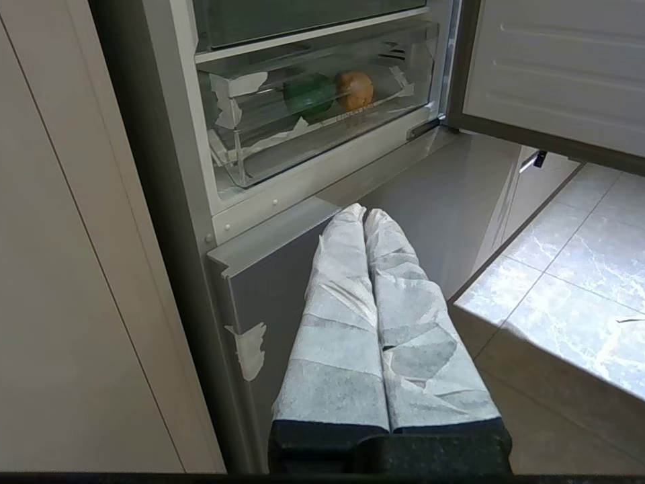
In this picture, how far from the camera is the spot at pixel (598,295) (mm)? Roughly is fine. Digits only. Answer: 1579
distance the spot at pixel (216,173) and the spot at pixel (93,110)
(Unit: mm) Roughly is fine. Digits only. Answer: 167
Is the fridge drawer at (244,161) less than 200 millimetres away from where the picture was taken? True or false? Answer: false
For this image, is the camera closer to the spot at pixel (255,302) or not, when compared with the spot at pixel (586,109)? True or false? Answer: true
